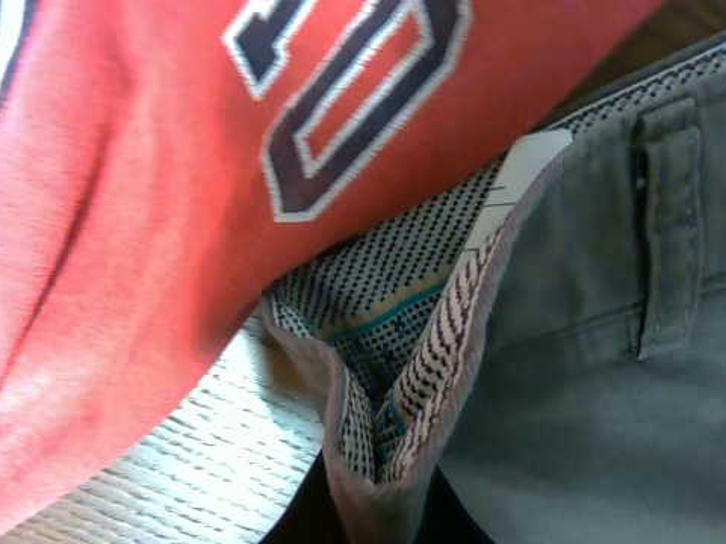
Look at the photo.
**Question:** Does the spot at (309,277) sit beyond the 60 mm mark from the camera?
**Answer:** Yes

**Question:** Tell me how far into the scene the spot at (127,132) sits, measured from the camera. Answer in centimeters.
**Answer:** 8.8 cm

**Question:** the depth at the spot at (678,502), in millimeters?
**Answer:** 106 mm

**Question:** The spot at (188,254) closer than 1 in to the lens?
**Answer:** No

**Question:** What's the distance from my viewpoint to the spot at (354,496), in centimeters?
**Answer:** 6.4 cm

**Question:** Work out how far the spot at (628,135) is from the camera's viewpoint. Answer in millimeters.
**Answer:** 87 mm

